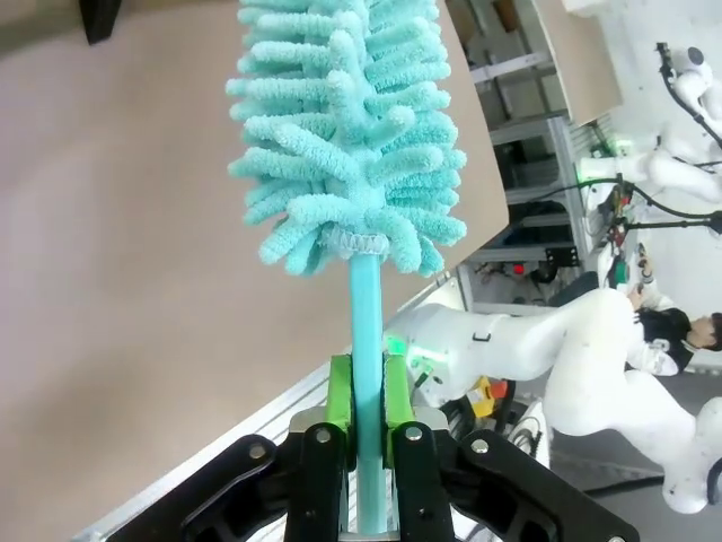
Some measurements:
For the fluffy turquoise duster seen at (344, 125) and point (257, 388), which is farther from the camera? Point (257, 388).
For point (421, 149) and point (624, 204), which is farther from the camera? Point (624, 204).
For point (635, 501) and point (570, 244), which is farther from the camera? Point (635, 501).
For point (533, 293) and point (474, 50), which is farther from the camera? Point (533, 293).
how far the fluffy turquoise duster seen at (344, 125) from point (570, 244)
Measure in m. 1.8 metres.
